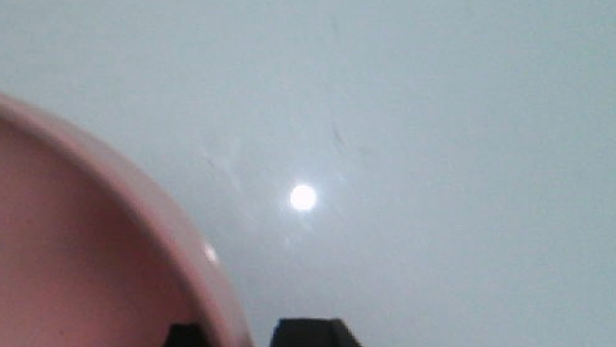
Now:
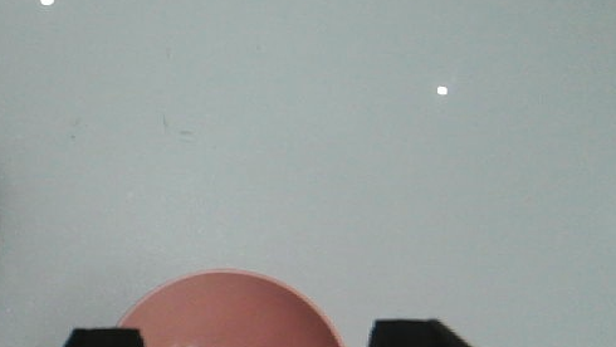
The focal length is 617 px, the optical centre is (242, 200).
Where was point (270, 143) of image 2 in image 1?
[500, 165]
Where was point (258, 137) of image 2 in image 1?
[479, 154]
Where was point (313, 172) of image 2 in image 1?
[577, 218]
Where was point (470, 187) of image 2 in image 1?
out of view
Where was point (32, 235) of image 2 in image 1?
hidden
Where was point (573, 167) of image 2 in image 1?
out of view
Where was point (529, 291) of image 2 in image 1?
out of view
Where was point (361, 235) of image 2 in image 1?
out of view
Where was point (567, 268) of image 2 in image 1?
out of view
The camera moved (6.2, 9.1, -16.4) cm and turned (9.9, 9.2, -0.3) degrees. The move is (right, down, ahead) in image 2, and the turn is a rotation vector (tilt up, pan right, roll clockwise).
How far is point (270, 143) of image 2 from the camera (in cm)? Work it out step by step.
Match in image 1: (500, 165)
Lens distortion: small
Without the rotation = (500, 165) rotated by (-9.9, -9.2, 0.3) degrees = (391, 272)
Parallax in y = 272 - 143 = 129 px
Pixels from centre = 272 - 200 = 72 px
Depth = (focal length · move down - pixels from centre · move ahead) / parallax = (617 · 9.1 - 72 · (-16.4)) / 129 = (5614.7 - (-1180.8)) / 129 = 6795.5 / 129 = 52.7 cm
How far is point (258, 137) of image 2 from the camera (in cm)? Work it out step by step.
Match in image 1: (479, 154)
Lens distortion: small
Without the rotation = (479, 154) rotated by (-9.9, -9.2, 0.3) degrees = (371, 262)
Parallax in y = 262 - 137 = 125 px
Pixels from centre = 262 - 200 = 62 px
Depth = (focal length · move down - pixels from centre · move ahead) / parallax = (617 · 9.1 - 62 · (-16.4)) / 125 = (5614.7 - (-1016.8)) / 125 = 6631.5 / 125 = 53.1 cm
